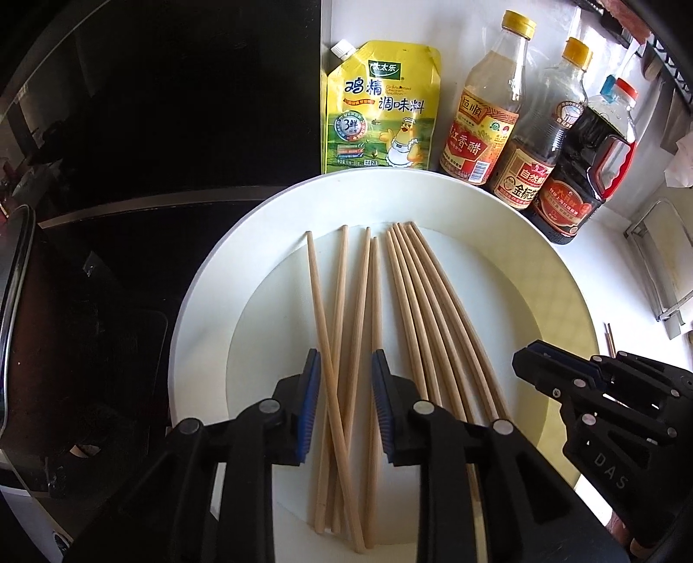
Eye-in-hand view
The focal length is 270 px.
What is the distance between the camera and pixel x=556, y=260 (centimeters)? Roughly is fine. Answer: Its depth is about 17 cm.
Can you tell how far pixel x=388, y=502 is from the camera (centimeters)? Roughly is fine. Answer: Somewhere near 13 cm.
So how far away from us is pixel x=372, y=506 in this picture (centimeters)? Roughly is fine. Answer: About 13 cm from the camera.
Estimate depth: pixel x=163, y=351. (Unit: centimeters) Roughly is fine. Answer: It's roughly 19 cm from the lens.
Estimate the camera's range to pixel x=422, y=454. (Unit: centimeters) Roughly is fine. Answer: Looks like 7 cm.
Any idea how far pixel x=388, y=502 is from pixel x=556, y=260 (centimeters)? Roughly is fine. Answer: Close to 22 cm.
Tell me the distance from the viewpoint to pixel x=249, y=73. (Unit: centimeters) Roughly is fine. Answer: It's 16 cm away.
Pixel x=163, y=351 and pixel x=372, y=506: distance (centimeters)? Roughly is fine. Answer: Around 20 cm.
